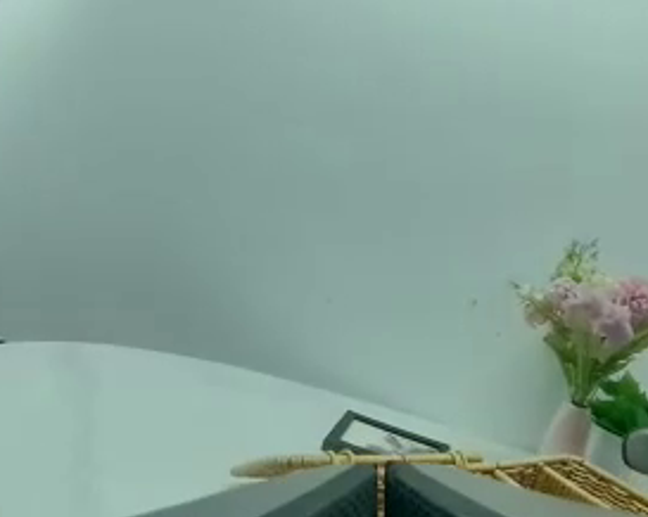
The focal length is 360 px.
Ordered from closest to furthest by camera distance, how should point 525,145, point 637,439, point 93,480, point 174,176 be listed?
point 637,439
point 93,480
point 525,145
point 174,176

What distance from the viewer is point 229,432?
0.38 meters

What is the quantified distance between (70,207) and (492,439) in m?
1.14

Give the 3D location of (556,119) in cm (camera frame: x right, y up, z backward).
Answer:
(42.2, 27.0, -56.6)

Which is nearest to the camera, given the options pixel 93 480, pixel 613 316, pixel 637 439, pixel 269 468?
pixel 637 439

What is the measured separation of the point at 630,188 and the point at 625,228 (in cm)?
7.9

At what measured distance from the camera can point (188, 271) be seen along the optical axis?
2.455ft

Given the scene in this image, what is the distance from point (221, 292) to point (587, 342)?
0.63 m

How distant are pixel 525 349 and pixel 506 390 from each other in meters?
0.08

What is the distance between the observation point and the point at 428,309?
0.59 m

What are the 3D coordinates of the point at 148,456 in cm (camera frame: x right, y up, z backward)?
(-16.7, -17.7, -29.2)

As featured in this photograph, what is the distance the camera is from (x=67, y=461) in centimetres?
24.7

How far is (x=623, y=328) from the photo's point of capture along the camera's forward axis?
0.30m

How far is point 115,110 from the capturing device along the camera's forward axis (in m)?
0.90

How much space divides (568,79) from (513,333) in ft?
1.66

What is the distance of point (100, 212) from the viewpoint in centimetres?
85.6

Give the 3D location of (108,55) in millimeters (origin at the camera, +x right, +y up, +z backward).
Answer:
(-649, 602, -949)

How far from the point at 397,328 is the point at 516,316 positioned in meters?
0.21

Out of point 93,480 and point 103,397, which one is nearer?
point 93,480

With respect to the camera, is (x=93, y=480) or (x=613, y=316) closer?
(x=93, y=480)

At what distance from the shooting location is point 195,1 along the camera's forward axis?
0.87 m

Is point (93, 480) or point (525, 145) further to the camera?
point (525, 145)

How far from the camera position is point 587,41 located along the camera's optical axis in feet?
1.85
